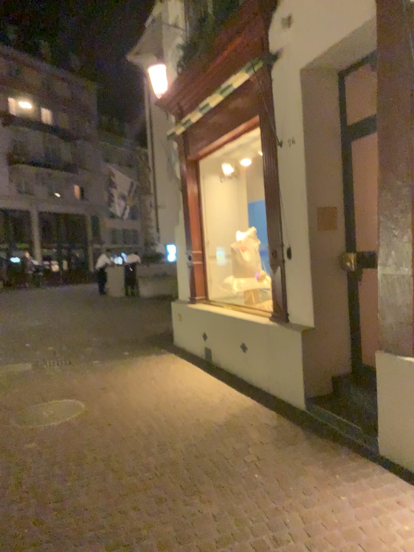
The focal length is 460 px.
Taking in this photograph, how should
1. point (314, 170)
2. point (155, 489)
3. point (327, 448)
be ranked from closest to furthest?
point (155, 489)
point (327, 448)
point (314, 170)

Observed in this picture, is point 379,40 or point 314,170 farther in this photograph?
point 314,170

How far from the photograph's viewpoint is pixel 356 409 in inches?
145

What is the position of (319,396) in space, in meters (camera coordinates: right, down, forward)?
(0.98, 1.09, 3.98)

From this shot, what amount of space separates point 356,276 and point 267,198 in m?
1.13

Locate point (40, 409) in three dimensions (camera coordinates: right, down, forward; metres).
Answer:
(-1.68, 1.42, 4.69)

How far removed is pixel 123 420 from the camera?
4.19m

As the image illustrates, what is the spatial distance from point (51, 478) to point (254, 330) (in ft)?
7.87

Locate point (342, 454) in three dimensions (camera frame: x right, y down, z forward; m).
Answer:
(0.93, 1.26, 3.15)

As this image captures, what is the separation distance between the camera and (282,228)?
14.4 ft

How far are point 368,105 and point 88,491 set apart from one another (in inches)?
148

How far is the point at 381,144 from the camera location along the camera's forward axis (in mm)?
3004

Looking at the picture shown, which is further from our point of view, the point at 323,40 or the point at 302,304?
the point at 302,304

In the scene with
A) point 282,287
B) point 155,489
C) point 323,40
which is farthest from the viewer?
point 282,287

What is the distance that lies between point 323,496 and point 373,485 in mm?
316

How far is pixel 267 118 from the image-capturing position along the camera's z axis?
14.4 feet

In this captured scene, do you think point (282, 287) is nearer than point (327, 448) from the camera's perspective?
No

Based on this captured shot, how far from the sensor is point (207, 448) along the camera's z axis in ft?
11.3

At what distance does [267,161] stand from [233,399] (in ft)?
7.62

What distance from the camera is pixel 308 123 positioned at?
3.94 m

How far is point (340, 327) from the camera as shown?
4.15 metres

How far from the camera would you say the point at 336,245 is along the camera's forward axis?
409 cm

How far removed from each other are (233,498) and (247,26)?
158 inches
